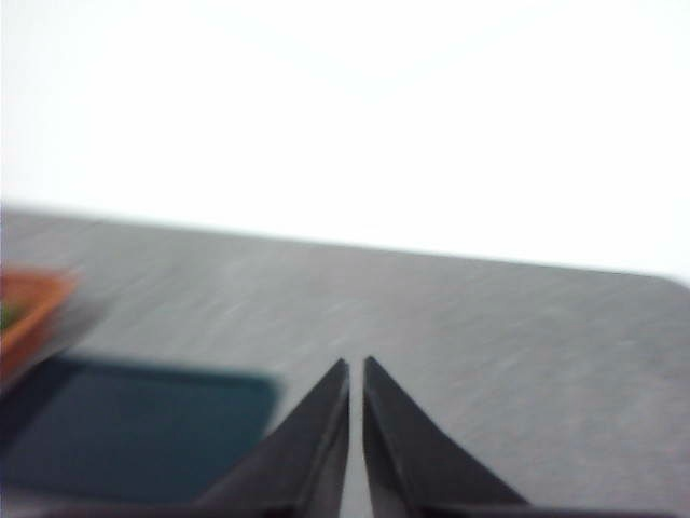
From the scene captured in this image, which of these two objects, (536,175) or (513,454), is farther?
(536,175)

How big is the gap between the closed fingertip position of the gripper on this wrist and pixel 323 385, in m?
0.019

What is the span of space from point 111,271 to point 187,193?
0.651 feet

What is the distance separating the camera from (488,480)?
0.238 ft

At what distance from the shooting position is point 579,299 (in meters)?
0.753

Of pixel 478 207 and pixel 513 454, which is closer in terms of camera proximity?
pixel 513 454

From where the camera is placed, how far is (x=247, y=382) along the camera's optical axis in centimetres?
53.0

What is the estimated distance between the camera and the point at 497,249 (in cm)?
84.2

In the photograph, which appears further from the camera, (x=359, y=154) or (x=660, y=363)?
(x=359, y=154)

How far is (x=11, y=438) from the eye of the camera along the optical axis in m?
0.444

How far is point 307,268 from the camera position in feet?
2.538

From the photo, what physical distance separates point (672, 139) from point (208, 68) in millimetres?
717

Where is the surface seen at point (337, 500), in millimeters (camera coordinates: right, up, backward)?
(-3, -51, -103)

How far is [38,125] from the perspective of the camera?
32.24 inches

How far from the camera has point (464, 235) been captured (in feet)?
2.746

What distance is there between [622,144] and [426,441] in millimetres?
804

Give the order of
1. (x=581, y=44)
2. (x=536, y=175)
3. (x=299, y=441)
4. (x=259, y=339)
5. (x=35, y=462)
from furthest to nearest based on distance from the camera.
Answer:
(x=536, y=175) → (x=581, y=44) → (x=259, y=339) → (x=35, y=462) → (x=299, y=441)

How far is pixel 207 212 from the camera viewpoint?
86.5 cm

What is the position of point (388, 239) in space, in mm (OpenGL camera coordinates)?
(61, 33, -854)

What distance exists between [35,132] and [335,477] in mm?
938

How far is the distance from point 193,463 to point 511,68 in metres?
0.656

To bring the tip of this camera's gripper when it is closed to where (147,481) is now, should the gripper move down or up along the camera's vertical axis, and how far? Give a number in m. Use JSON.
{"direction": "down", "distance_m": 0.161}

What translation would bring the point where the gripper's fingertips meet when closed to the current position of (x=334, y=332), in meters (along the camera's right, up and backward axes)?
(-0.026, -0.068, -0.507)

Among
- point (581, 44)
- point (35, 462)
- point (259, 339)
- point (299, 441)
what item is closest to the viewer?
point (299, 441)

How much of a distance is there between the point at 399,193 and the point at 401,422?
0.743m

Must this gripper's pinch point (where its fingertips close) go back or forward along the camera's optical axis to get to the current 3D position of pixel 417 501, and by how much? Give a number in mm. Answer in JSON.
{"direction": "back", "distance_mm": 56}

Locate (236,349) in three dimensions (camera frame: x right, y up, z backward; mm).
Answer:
(-141, -110, -586)
